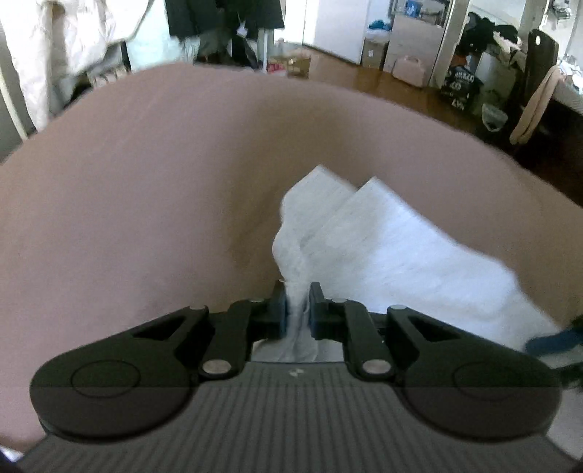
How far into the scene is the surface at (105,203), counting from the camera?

262 mm

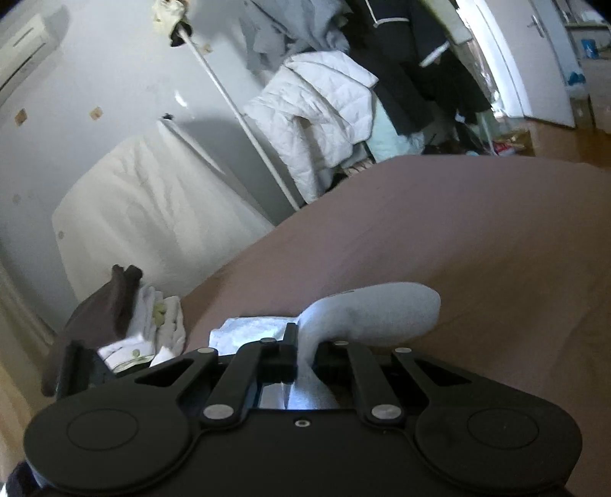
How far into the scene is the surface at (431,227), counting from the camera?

471 mm

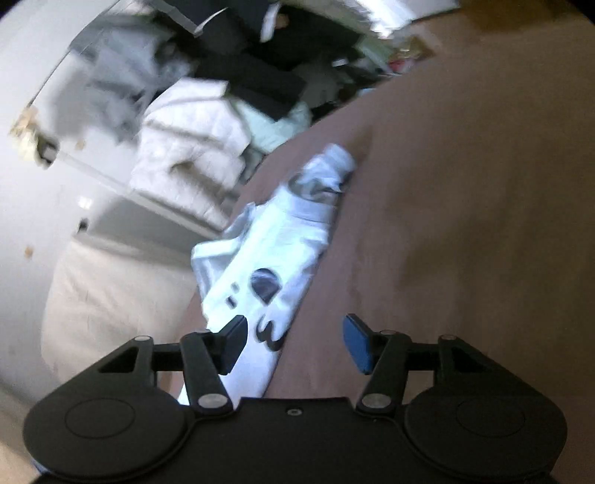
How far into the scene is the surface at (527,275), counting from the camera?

96 mm

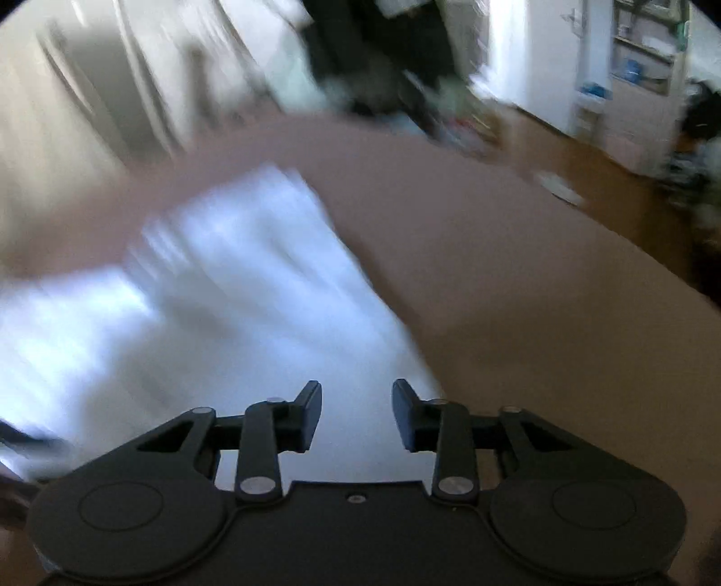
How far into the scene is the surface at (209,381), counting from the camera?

230 mm

